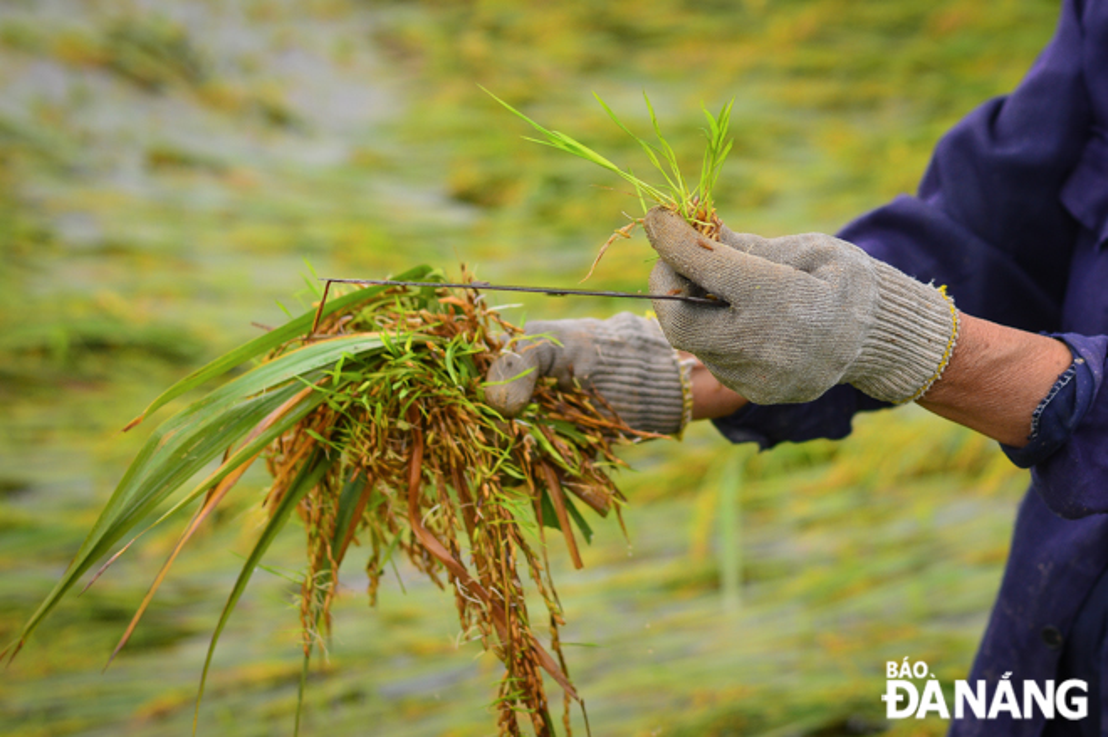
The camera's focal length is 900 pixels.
(1) the gray knit glove near (799, 316) how wide
a: 6 centimetres
b: 3 centimetres
c: 2 centimetres
d: 10 centimetres
Solution: d
(2) What would a ruler say the knit glove cuff near (905, 338) is, lengthwise?
a: 5 centimetres
b: 15 centimetres
c: 7 centimetres
d: 10 centimetres
Solution: c
